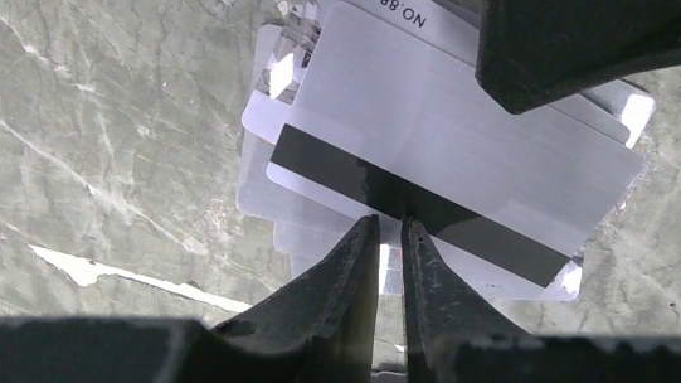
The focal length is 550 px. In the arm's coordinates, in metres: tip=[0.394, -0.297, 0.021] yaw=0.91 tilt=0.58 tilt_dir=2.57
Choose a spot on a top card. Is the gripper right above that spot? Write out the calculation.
Top card: at (436, 164)
Going straight down, the gripper lands at: (392, 220)
Gap right in the image ≈ 0.012 m
Gap up in the image ≈ 0.019 m
Image right, in the arm's axes = (cos(yaw), sin(yaw)) = (cos(0.91), sin(0.91)) = (0.614, 0.790)
Image up, in the arm's axes = (-sin(yaw), cos(yaw)) = (-0.790, 0.614)
Move = gap right × image right + gap up × image up = 0.012 × (0.614, 0.790) + 0.019 × (-0.790, 0.614) = (-0.008, 0.021) m
New position = tip + move = (0.394, -0.297) + (-0.008, 0.021) = (0.386, -0.276) m
Distance to move = √((-0.008)² + 0.021²) = 0.022 m
Lined up (within 0.02 m)? 0.022 ≥ 0.02, so no
